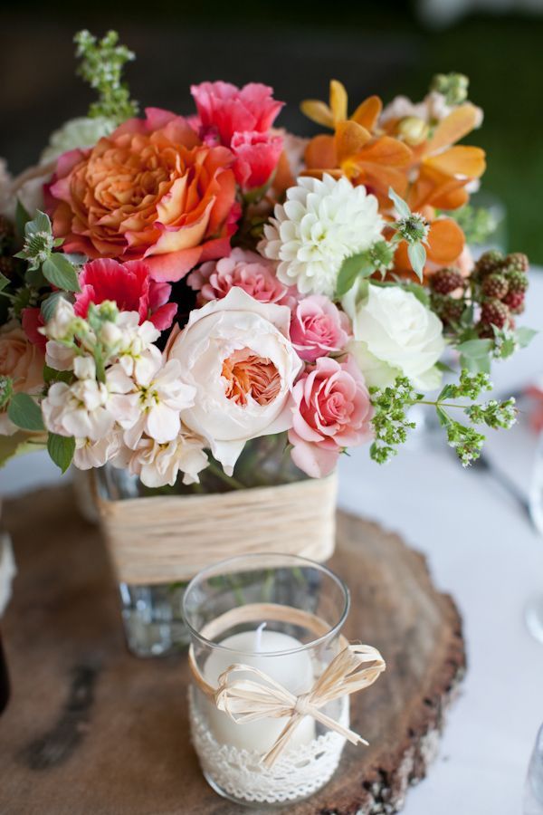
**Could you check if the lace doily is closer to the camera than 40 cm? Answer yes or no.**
No.

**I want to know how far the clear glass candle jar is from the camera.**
That's 63.1 cm.

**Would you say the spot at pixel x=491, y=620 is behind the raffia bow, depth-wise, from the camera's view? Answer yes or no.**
Yes.

